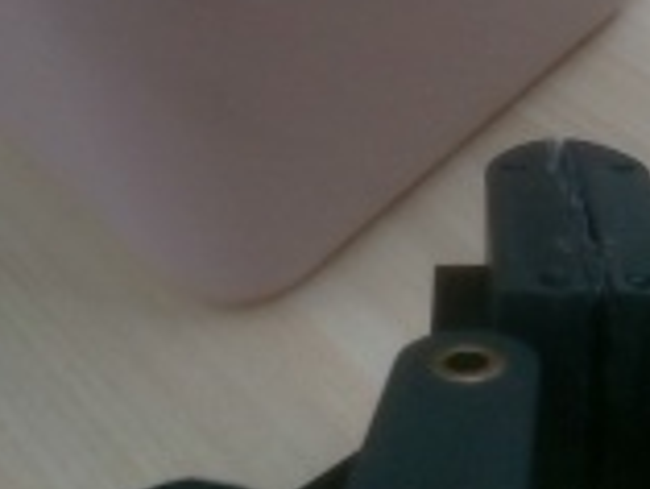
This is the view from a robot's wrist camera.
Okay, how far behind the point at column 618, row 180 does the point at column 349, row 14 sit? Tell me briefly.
Roughly 0.054 metres farther from the camera.
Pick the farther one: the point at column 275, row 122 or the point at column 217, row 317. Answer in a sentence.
The point at column 217, row 317 is further away.
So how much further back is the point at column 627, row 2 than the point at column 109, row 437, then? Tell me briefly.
0.046 metres behind.
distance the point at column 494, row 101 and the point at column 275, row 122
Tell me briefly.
~0.067 metres
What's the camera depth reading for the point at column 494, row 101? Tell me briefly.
Approximately 0.202 metres.
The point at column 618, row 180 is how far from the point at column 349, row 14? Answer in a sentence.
That's roughly 0.069 metres.
